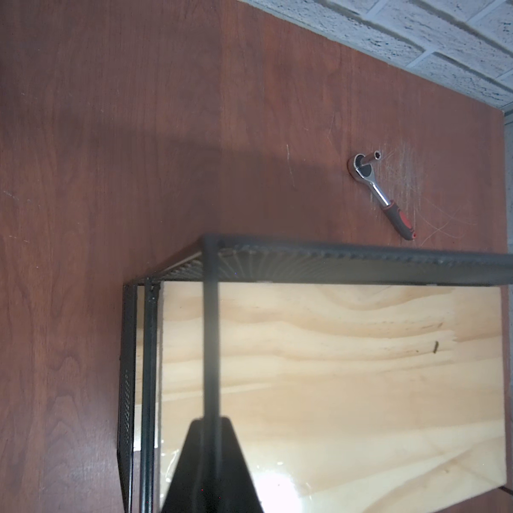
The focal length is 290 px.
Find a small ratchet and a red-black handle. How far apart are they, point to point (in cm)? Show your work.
Small ratchet: at (359, 166), depth ≈ 41.5 cm
Red-black handle: at (393, 212), depth ≈ 42.9 cm
Gap across the image ≈ 8.4 cm
Depth gap = 42.9 − 41.5 = 1.4 cm
Total distance = √(gap across the image² + depth gap²) = √(8.4² + 1.4²) = 8.5 cm
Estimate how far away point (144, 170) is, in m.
0.312
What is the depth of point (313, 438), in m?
0.171
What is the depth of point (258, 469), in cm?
15.9
